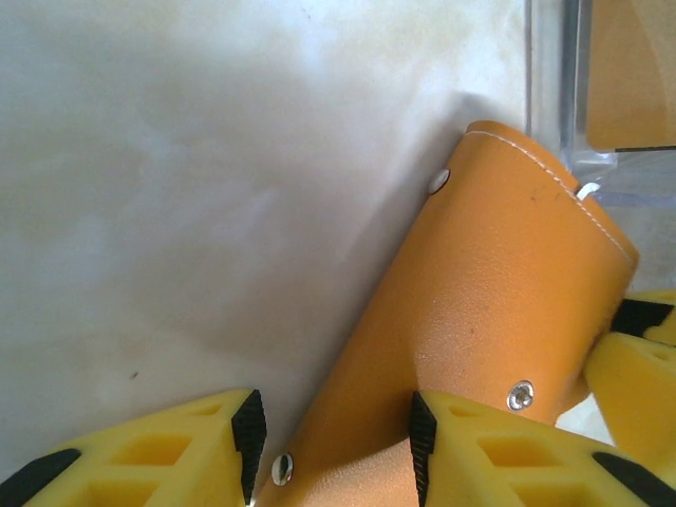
Operator: Is the shiny metal snap stud located at (x=282, y=465) less than 3 centimeters from where the fingers end?
Robot: Yes.
